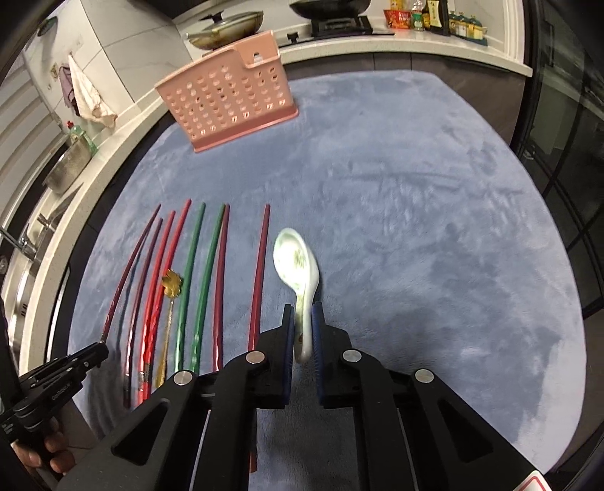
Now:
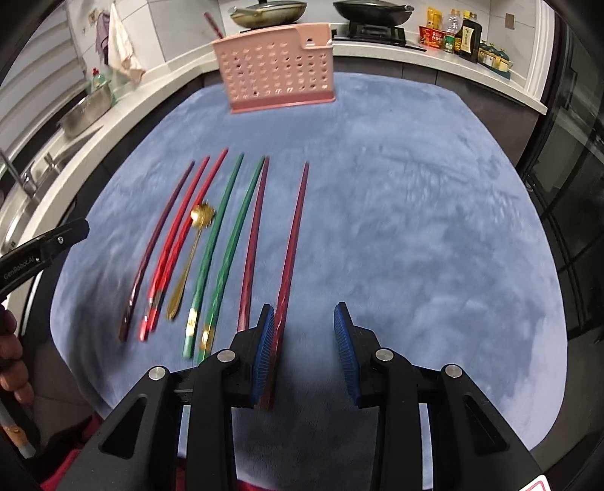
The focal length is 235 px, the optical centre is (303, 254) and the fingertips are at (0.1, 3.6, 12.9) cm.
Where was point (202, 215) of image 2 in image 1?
[172, 283]
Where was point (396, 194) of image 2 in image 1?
[370, 227]
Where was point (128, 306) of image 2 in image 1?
[126, 378]
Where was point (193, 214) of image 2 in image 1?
[164, 283]
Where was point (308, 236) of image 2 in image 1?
[272, 298]
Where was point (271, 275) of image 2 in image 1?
[238, 348]
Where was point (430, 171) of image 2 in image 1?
[412, 184]
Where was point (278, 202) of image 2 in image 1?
[240, 260]
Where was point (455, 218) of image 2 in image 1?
[445, 242]
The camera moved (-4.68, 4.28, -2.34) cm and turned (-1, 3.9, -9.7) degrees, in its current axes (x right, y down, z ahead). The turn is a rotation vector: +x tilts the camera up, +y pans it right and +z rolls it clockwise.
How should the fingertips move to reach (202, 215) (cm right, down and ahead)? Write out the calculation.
Match in image 1: (172, 283)
Lens distortion: too large to triangulate
Depth by eye ≈ 21.4 cm
Right of the camera ≈ -9.9 cm
Down from the camera ≈ -3.9 cm
Offset = (right, down, depth) - fingertips = (-9.9, -3.9, 21.4) - (0.1, 3.6, 12.9) = (-10.0, -7.5, 8.5) cm
Is that point where the fingertips would close? no
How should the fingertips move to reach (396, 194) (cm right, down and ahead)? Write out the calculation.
Match in image 1: (370, 227)
Lens distortion: too large to triangulate
Depth by eye ≈ 21.8 cm
Right of the camera ≈ 9.4 cm
Down from the camera ≈ -6.0 cm
Offset = (right, down, depth) - fingertips = (9.4, -6.0, 21.8) - (0.1, 3.6, 12.9) = (9.3, -9.6, 8.9) cm
Is that point where the fingertips would close? no
